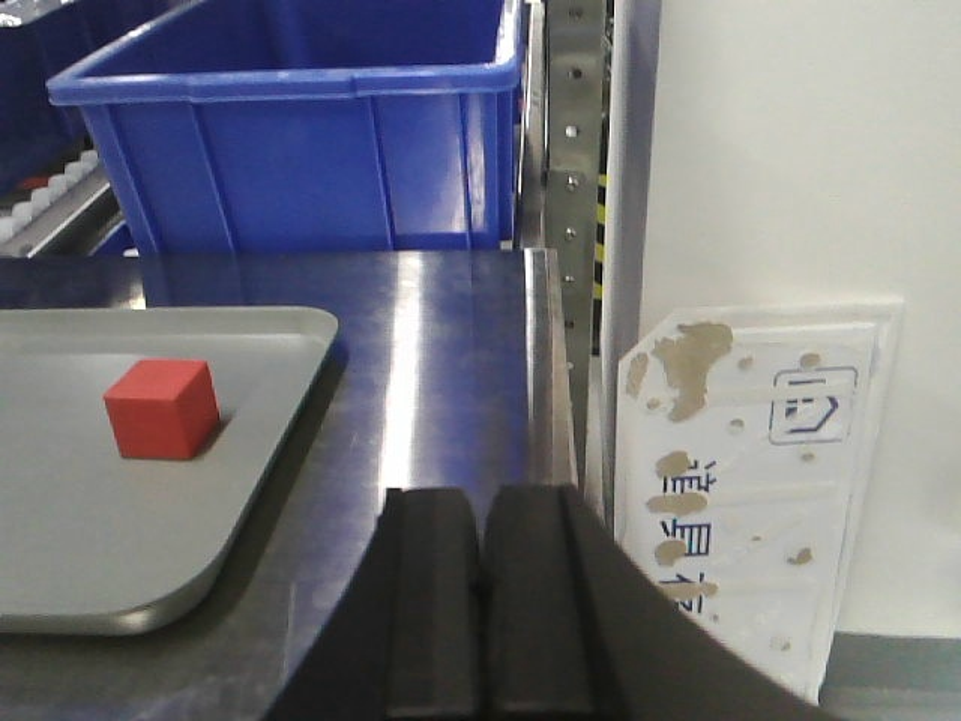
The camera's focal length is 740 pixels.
Query: How far from the tips of my gripper is the red block near (162, 407)? Roughly is fine. Tell me briefly.
Result: Around 27cm to the red block near (162, 407).
